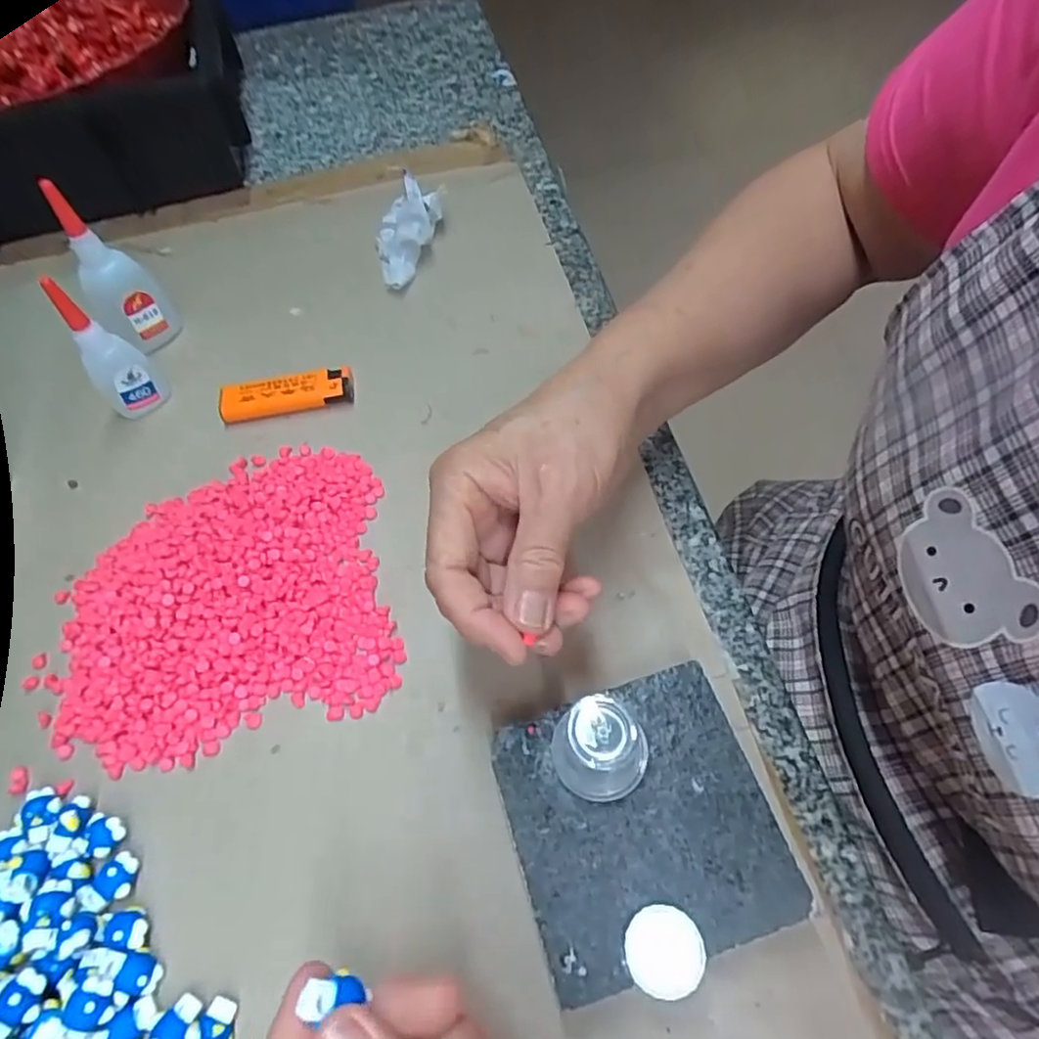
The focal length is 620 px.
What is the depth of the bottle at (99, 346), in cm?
36.4
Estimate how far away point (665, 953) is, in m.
0.216
